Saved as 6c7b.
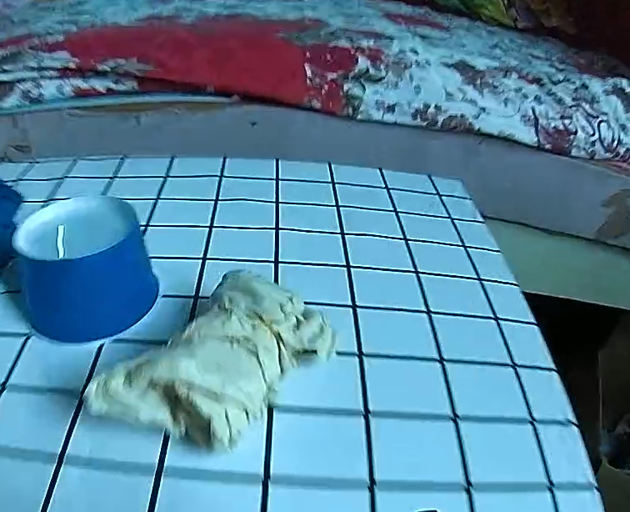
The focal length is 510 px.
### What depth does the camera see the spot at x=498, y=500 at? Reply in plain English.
The distance between the lens and the spot at x=498, y=500 is 0.199 m.

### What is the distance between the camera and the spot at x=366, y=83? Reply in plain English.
The spot at x=366, y=83 appears at a camera distance of 0.493 m.

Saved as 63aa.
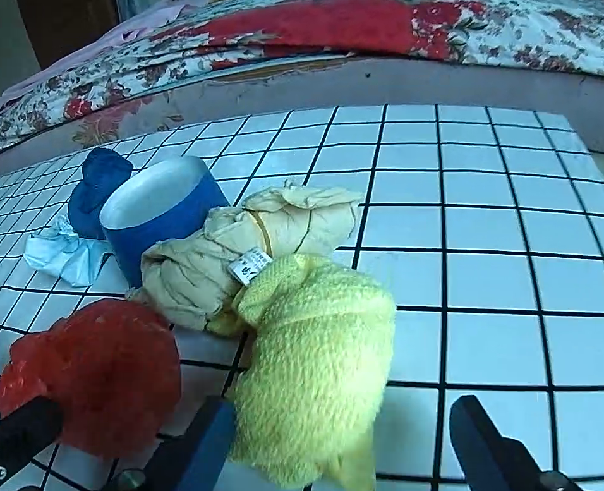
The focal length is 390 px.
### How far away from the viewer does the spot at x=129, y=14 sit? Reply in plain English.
The depth of the spot at x=129, y=14 is 1.587 m.

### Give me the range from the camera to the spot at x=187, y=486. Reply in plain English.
The camera sees the spot at x=187, y=486 at a depth of 0.074 m.

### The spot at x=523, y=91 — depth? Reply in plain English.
From the lens, the spot at x=523, y=91 is about 0.337 m away.

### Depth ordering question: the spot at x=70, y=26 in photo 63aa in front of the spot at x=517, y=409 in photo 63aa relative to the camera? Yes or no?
no

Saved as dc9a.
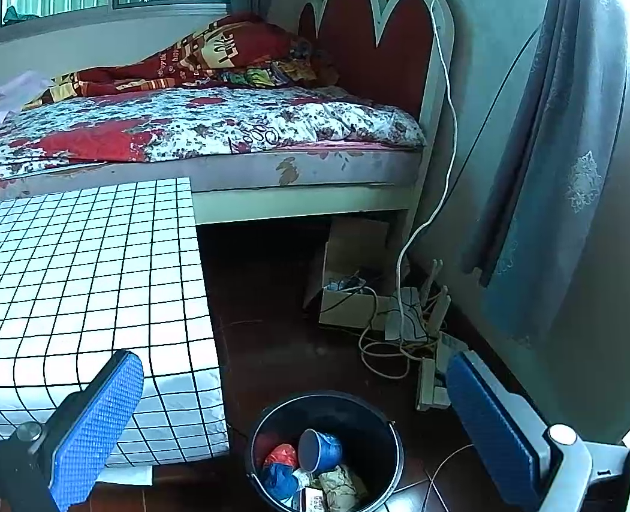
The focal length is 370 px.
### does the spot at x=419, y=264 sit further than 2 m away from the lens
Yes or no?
no

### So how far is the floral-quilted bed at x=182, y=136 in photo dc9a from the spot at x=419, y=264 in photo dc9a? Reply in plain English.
distance from the floral-quilted bed at x=182, y=136 in photo dc9a to the spot at x=419, y=264 in photo dc9a is roughly 0.860 m

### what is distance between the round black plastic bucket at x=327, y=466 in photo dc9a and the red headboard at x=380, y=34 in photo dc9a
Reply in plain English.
In the real scene, the round black plastic bucket at x=327, y=466 in photo dc9a and the red headboard at x=380, y=34 in photo dc9a are separated by 1.342 m, point to point.

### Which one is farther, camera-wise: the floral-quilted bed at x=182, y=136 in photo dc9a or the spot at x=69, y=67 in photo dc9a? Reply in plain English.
Of the pair the floral-quilted bed at x=182, y=136 in photo dc9a and the spot at x=69, y=67 in photo dc9a, the one farther out is the spot at x=69, y=67 in photo dc9a.

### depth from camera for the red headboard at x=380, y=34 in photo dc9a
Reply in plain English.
Seen from the camera, the red headboard at x=380, y=34 in photo dc9a lies at a depth of 1.169 m.

